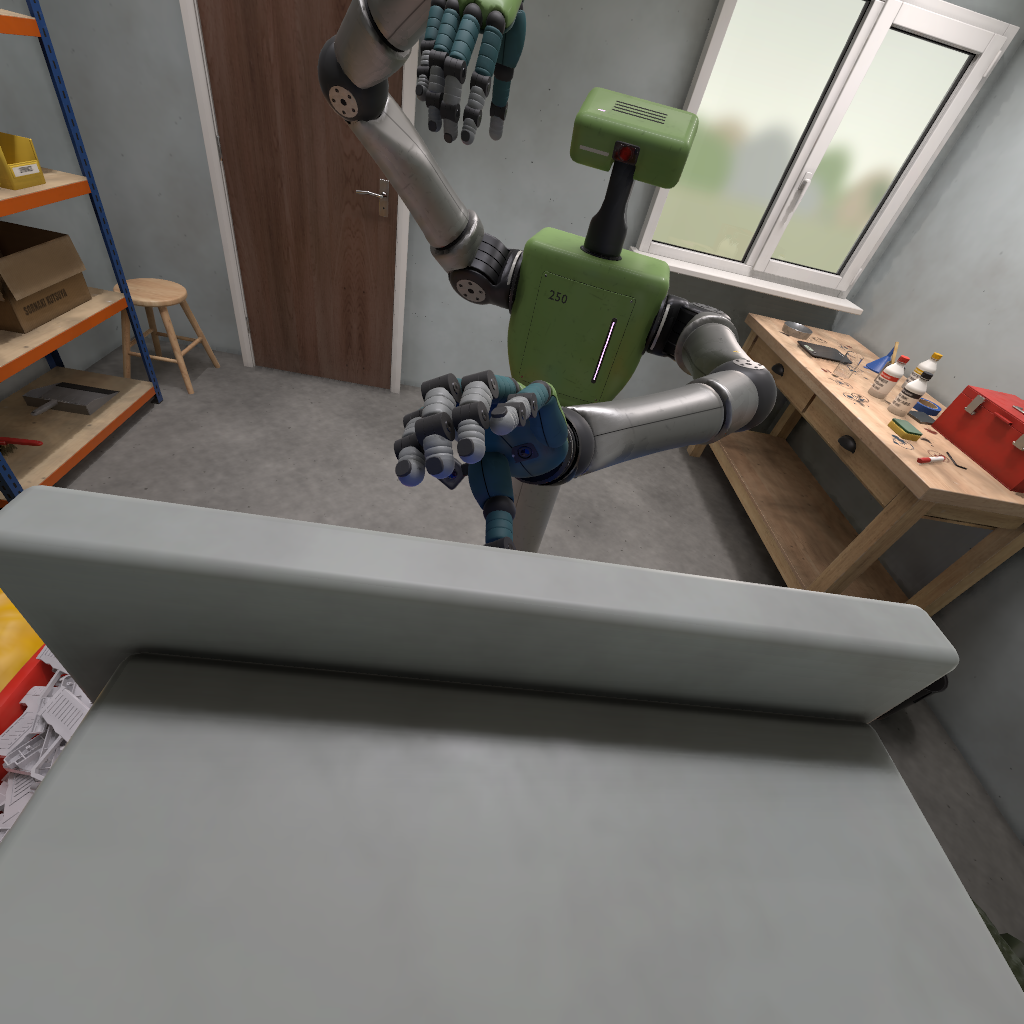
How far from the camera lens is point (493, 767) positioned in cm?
16.1

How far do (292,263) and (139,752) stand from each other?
2854 millimetres

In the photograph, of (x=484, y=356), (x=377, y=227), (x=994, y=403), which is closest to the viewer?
(x=994, y=403)

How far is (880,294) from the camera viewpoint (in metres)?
2.51

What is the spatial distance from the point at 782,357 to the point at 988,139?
1204mm

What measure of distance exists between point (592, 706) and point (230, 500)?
86.95 inches

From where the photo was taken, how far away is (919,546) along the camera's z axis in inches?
83.14

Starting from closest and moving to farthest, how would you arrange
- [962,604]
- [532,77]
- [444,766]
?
1. [444,766]
2. [962,604]
3. [532,77]

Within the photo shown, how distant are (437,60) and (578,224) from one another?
2298 mm

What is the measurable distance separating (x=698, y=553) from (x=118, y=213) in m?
3.36

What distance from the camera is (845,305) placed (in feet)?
8.21

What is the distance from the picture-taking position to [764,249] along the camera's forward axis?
2426 mm

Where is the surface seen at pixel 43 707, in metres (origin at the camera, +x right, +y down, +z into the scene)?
(-0.783, 0.327, 0.799)

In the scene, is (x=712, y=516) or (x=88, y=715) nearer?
(x=88, y=715)

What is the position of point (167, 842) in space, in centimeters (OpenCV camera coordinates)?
(-9.4, 9.0, 13.0)

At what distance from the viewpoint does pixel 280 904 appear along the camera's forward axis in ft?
0.41

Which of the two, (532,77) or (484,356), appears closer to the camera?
(532,77)

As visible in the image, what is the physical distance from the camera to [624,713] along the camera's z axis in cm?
18.5

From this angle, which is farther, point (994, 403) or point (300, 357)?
point (300, 357)

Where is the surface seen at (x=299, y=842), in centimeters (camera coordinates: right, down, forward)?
(-6.0, 9.4, 13.6)

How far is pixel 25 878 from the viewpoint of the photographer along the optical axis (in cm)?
11.9

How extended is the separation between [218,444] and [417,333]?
4.039ft

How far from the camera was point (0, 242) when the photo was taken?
183.1cm
